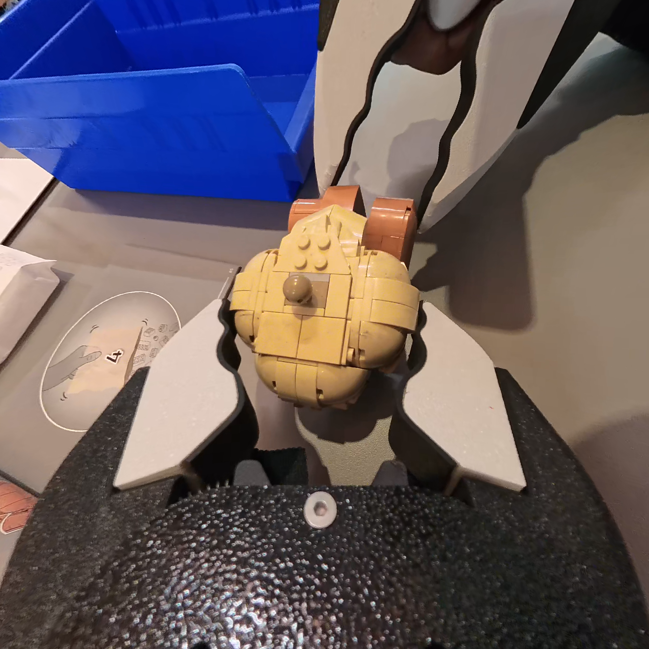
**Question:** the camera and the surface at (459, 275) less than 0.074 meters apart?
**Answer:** No.

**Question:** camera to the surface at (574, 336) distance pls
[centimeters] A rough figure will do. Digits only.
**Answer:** 16

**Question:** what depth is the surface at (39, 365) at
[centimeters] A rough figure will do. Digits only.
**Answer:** 21

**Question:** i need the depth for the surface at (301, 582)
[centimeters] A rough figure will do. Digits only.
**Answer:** 4

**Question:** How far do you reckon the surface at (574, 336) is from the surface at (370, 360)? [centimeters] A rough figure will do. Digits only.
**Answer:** 14

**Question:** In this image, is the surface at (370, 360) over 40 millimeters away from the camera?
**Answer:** Yes.

